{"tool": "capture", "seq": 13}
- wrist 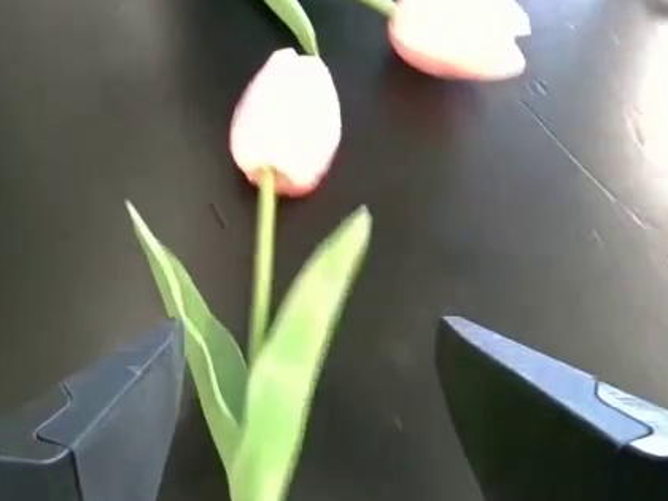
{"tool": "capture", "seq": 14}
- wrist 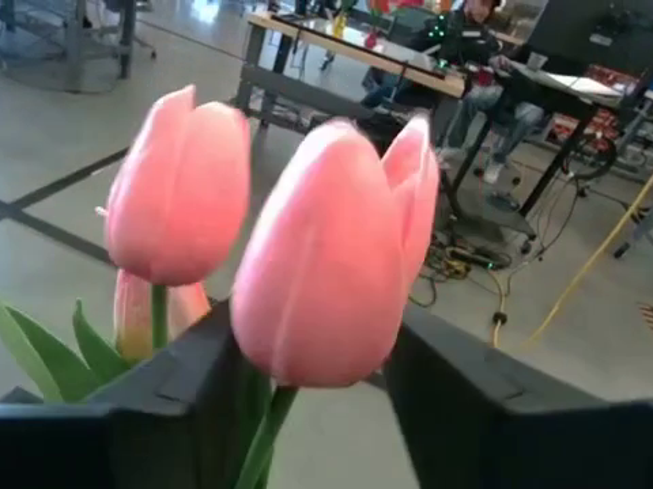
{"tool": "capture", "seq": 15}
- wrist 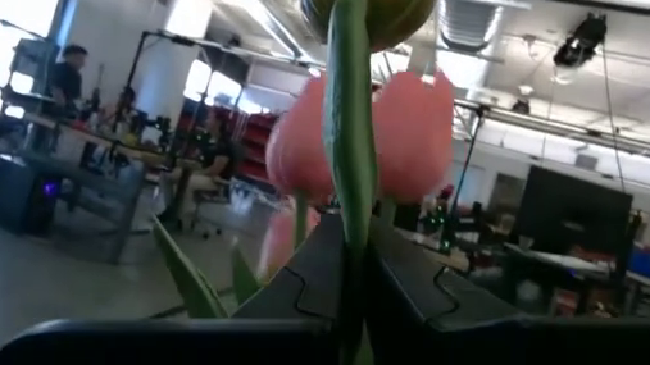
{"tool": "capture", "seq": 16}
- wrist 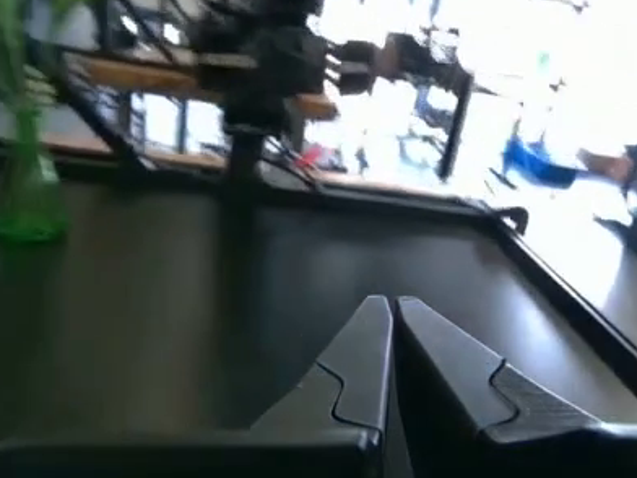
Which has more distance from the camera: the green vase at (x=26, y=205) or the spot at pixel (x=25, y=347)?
the green vase at (x=26, y=205)
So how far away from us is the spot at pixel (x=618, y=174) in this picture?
373.8 cm
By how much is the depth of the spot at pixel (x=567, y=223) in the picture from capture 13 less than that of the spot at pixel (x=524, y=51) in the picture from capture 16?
343.0 cm
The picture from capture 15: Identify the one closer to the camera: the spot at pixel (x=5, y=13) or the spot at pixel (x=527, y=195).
the spot at pixel (x=527, y=195)
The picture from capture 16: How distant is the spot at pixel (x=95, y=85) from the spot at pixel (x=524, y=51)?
371.6 cm
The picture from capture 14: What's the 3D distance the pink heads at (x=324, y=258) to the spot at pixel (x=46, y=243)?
187.5 cm
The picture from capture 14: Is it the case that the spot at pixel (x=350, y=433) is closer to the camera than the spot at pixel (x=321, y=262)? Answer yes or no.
no
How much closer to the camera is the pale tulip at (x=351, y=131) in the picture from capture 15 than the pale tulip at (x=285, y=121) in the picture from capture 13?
7.9 cm
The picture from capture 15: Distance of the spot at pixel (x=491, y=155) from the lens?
480.1 cm
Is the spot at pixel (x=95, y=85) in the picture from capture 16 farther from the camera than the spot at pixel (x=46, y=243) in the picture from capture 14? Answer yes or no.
no
